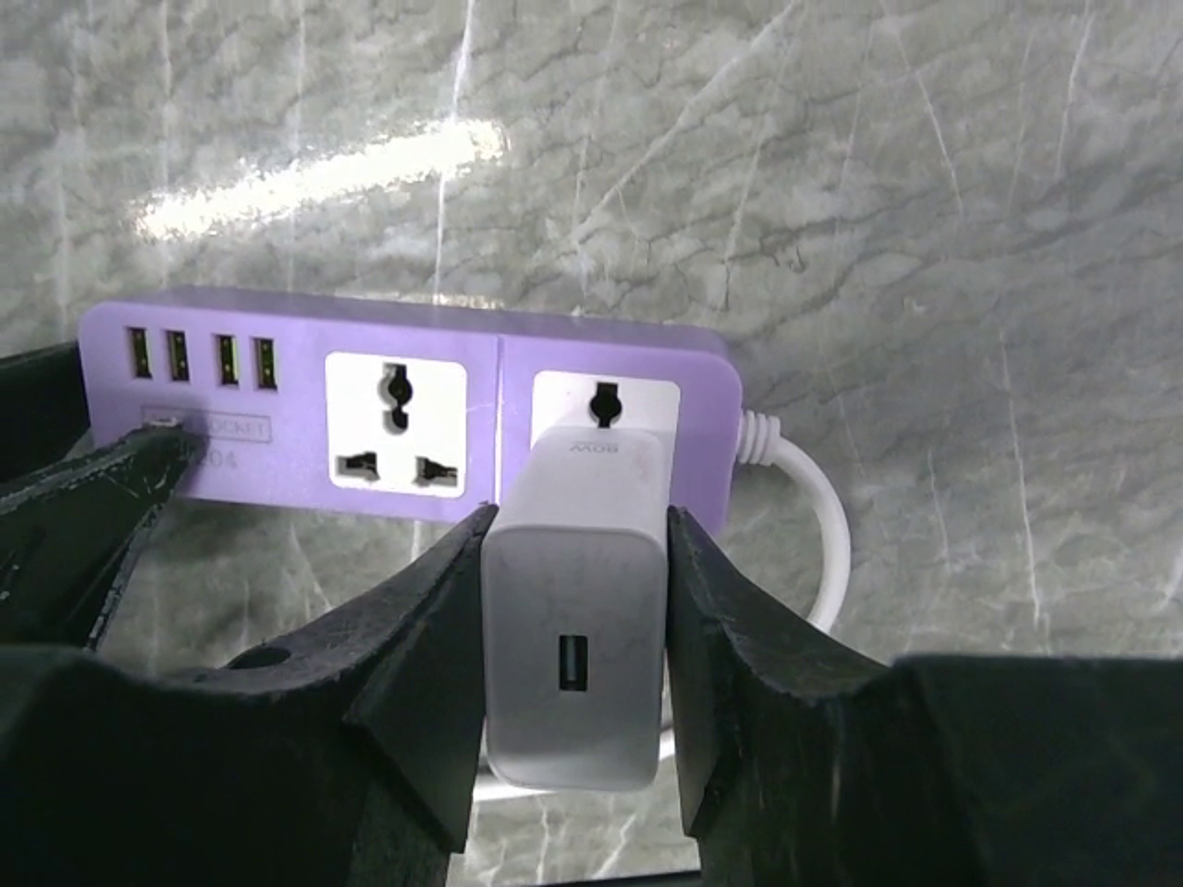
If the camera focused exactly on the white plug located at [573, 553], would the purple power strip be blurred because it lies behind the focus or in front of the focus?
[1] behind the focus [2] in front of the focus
1
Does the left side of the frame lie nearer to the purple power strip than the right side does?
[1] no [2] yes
2
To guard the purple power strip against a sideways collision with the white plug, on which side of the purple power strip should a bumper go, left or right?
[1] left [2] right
2
